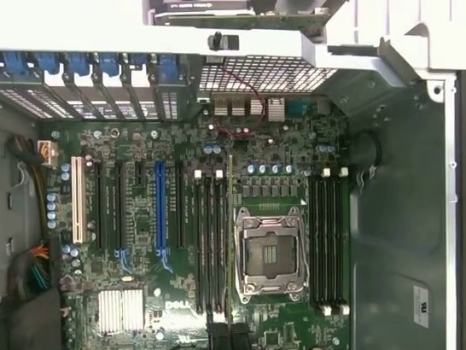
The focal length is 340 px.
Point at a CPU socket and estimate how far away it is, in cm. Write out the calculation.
Position in the image: (270, 252)
Opposite edges: (270, 216), (272, 294)
Size in the image = sqrt((272 - 270)**2 + (294 - 216)**2) = 78 px
Physical size ~ 8.3 cm
Distance = focal length * physical size / size in the image = 340 * 8.3 / 78 = 36.2 cm
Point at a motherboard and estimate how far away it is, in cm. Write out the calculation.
Position in the image: (189, 225)
Opposite edges: (60, 257), (348, 229)
Size in the image = sqrt((348 - 60)**2 + (257 - 229)**2) = 289 px
Physical size ~ 30.5 cm
Distance = focal length * physical size / size in the image = 340 * 30.5 / 289 = 35.9 cm
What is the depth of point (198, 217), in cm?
35.6
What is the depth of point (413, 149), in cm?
26.3
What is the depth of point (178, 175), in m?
0.353
